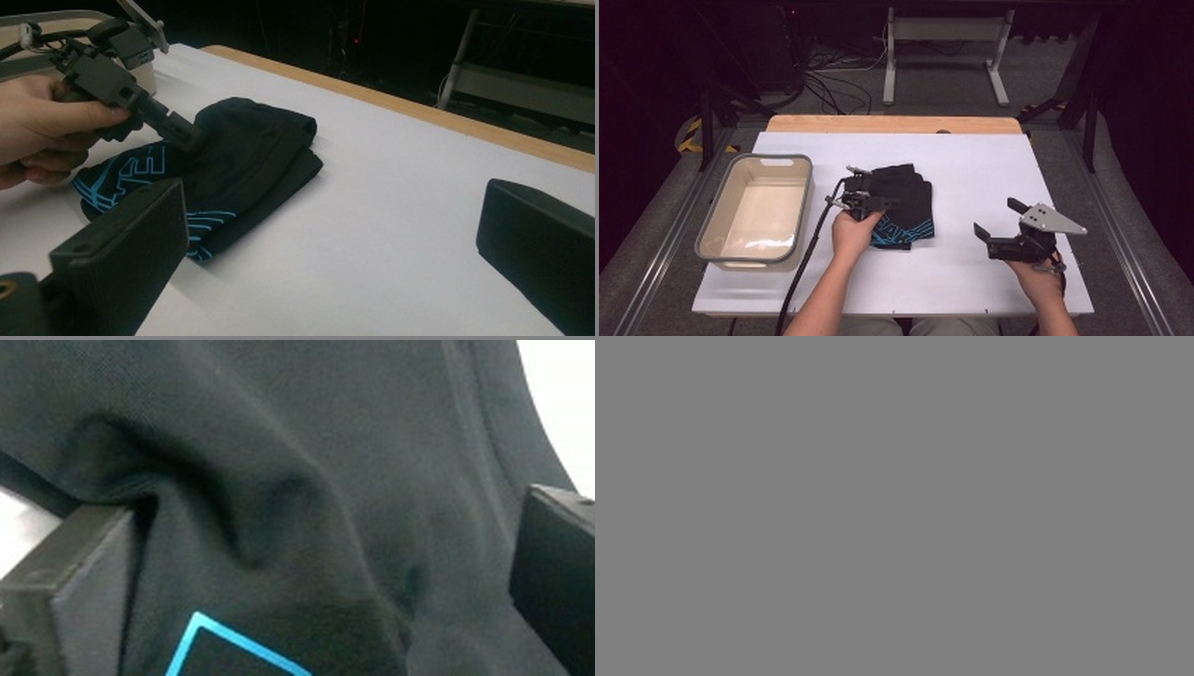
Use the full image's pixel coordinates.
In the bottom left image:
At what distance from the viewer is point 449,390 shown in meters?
0.138

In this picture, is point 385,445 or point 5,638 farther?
point 385,445

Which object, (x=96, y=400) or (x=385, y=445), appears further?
(x=385, y=445)

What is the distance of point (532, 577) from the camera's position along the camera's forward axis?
9.9 centimetres

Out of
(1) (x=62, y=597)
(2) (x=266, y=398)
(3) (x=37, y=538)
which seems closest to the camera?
(1) (x=62, y=597)

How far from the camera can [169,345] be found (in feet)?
0.331

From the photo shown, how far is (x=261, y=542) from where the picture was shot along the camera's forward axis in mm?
98

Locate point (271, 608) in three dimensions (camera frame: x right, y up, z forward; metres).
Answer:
(-0.005, -0.018, 0.093)

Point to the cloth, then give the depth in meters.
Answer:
(298, 471), 0.101 meters

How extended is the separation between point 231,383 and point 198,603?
0.045 meters

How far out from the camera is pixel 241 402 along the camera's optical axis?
0.103 m

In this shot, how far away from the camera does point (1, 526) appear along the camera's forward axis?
0.095 meters

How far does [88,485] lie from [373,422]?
0.066 meters

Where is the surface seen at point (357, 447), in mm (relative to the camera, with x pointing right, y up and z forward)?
(14, 14, 119)

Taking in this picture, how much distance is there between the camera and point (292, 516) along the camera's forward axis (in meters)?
0.099

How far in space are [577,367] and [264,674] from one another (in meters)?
0.227

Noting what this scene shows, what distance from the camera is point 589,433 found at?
22.8 centimetres
